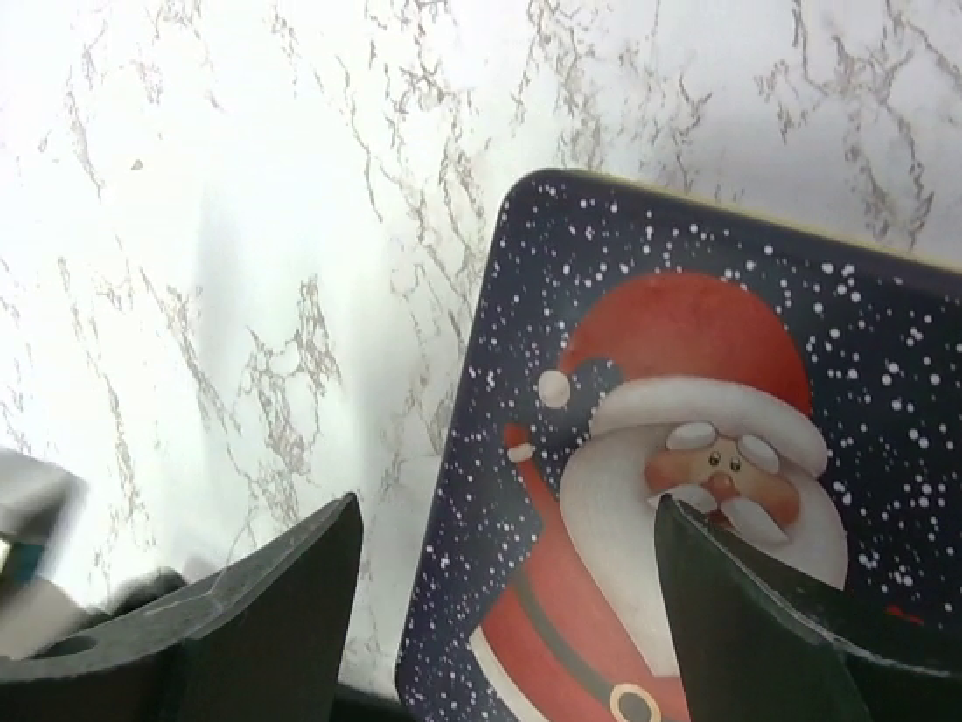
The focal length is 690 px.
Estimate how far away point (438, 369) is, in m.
0.266
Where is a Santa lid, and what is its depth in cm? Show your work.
Location: (702, 350)
Opposite edges: (571, 339), (806, 384)
Size in pixels = √((806 − 571)² + (384 − 339)²) = 239 px
True size ≈ 5.2 cm
Depth = focal length × true size / size in pixels = 690 × 5.2 / 239 = 15.0 cm
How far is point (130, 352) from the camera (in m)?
0.396
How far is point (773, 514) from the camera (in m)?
0.139
